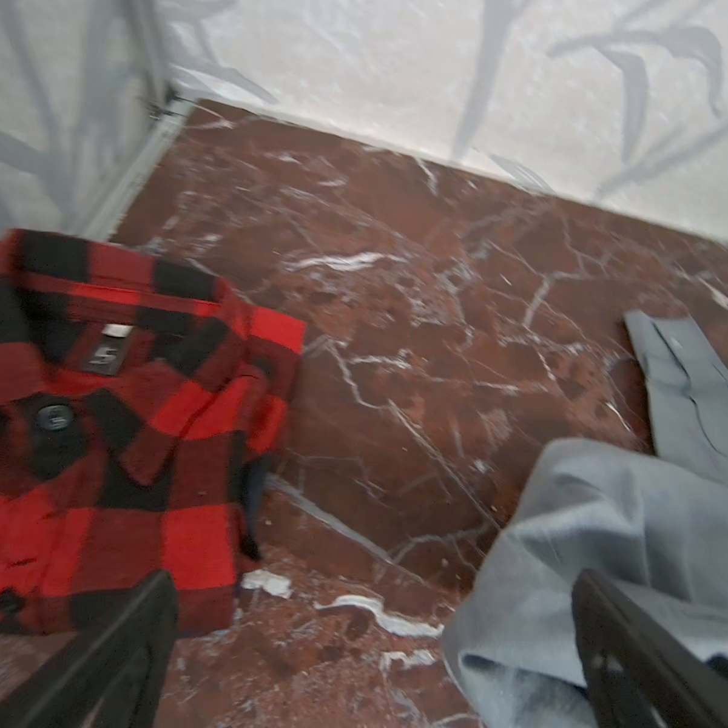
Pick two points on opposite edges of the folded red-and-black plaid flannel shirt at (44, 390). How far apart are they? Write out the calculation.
Real size: about 21.0 cm
Opposite edges: (27, 633), (56, 233)
Size in the image = sqrt((56 - 27)^2 + (633 - 233)^2) = 401 px
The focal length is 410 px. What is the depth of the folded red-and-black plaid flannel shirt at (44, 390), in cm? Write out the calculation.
Depth = focal length * real size / size in the image = 410 * 21.0 / 401 = 21.5 cm
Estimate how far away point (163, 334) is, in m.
0.271
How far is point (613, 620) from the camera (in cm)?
7.8
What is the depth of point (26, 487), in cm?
19.9
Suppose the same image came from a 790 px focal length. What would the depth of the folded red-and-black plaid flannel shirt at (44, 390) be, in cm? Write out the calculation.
Depth = focal length * real size / size in the image = 790 * 21.0 / 401 = 41.4 cm
